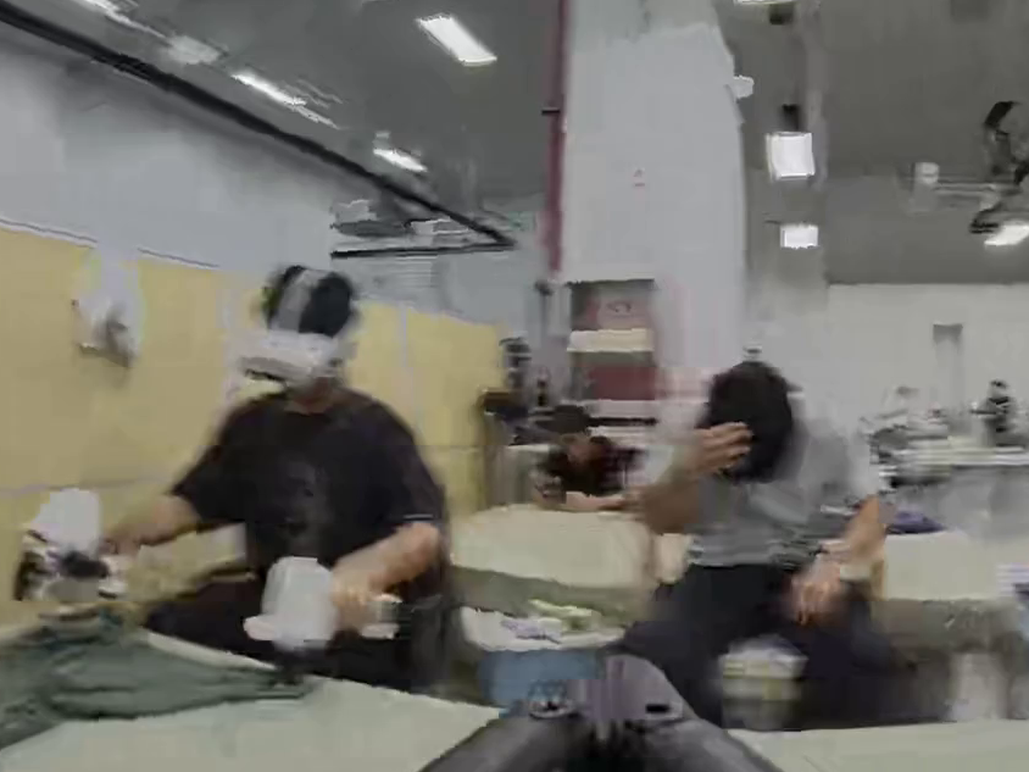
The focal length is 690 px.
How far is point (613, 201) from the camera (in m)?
4.283
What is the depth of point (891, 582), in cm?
178.8
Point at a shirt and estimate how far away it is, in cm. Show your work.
Pixel: (772, 520)
Opposite edges: (690, 555), (861, 458)
Apparent size = sqrt((861 - 690)^2 + (555 - 458)^2) = 197 px
Real size ≈ 45.1 cm
Distance = focal length * real size / apparent size = 690 * 45.1 / 197 = 158.0 cm
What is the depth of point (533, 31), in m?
7.375
